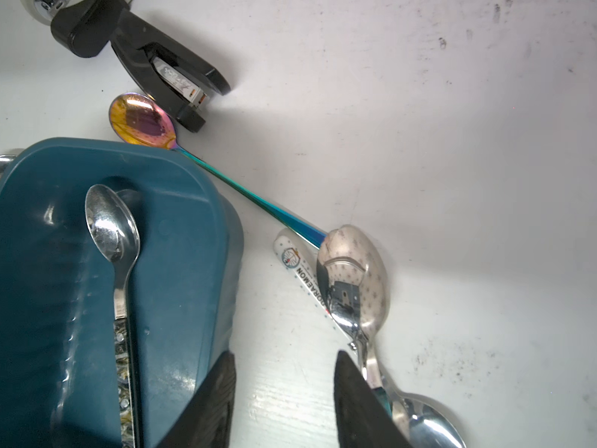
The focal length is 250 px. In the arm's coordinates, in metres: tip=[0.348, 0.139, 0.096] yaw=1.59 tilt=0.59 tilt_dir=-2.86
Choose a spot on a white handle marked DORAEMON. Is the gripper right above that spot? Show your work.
White handle marked DORAEMON: pixel (301, 271)
Where the gripper would land: (298, 311)
Error right in the picture ~ 0.003 m
Error up in the picture ~ 0.027 m
Picture right, in the arm's axes = (cos(yaw), sin(yaw)) = (cos(1.59), sin(1.59)) = (-0.019, 1.000)
Picture up, in the arm's axes = (-sin(yaw), cos(yaw)) = (-1.000, -0.019)
Move = error right * picture right + error up * picture up = 0.003 * (-0.019, 1.000) + 0.027 * (-1.000, -0.019) = (-0.027, 0.002) m
New position = tip + move = (0.348, 0.139) + (-0.027, 0.002) = (0.321, 0.141) m
Length of the move = sqrt((-0.027)**2 + 0.002**2) = 0.027 m
Lined up (within 0.02 m)? 0.027 >= 0.02, so no
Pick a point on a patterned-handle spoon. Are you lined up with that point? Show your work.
Patterned-handle spoon: pixel (116, 239)
Where the gripper would land: (298, 311)
Error right in the picture ~ -0.141 m
Error up in the picture ~ 0.048 m
Picture right, in the arm's axes = (cos(yaw), sin(yaw)) = (cos(1.59), sin(1.59)) = (-0.019, 1.000)
Picture up, in the arm's axes = (-sin(yaw), cos(yaw)) = (-1.000, -0.019)
Move = error right * picture right + error up * picture up = -0.141 * (-0.019, 1.000) + 0.048 * (-1.000, -0.019) = (-0.045, -0.142) m
New position = tip + move = (0.348, 0.139) + (-0.045, -0.142) = (0.303, -0.003) m
Length of the move = sqrt((-0.045)**2 + (-0.142)**2) = 0.149 m
Lined up (within 0.02 m)? 0.149 >= 0.02, so no
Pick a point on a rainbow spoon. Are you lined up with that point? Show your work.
Rainbow spoon: pixel (142, 120)
Where the gripper would land: (298, 311)
Error right in the picture ~ -0.123 m
Error up in the picture ~ 0.136 m
Picture right, in the arm's axes = (cos(yaw), sin(yaw)) = (cos(1.59), sin(1.59)) = (-0.019, 1.000)
Picture up, in the arm's axes = (-sin(yaw), cos(yaw)) = (-1.000, -0.019)
Move = error right * picture right + error up * picture up = -0.123 * (-0.019, 1.000) + 0.136 * (-1.000, -0.019) = (-0.134, -0.126) m
New position = tip + move = (0.348, 0.139) + (-0.134, -0.126) = (0.214, 0.013) m
Length of the move = sqrt((-0.134)**2 + (-0.126)**2) = 0.184 m
Lined up (within 0.02 m)? 0.184 >= 0.02, so no
